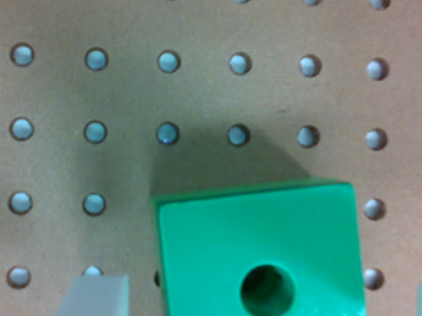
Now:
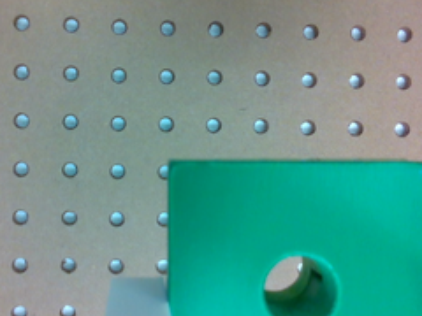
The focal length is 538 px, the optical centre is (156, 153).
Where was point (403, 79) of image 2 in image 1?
out of view
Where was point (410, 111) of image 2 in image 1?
out of view
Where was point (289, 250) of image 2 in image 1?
moved
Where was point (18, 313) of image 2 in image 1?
out of view
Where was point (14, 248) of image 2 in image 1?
out of view
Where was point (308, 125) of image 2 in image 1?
[376, 135]
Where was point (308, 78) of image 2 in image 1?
[377, 65]
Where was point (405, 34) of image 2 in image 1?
out of view
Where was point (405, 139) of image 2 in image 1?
out of view
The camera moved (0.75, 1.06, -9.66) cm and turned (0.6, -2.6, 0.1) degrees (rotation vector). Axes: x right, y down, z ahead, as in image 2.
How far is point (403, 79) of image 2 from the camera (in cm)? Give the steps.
Match in image 1: out of view, so can't triangulate
Depth by eye ≈ 29.2 cm
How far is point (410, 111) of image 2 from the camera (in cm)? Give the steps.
Match in image 1: out of view, so can't triangulate
Depth by eye ≈ 29.2 cm
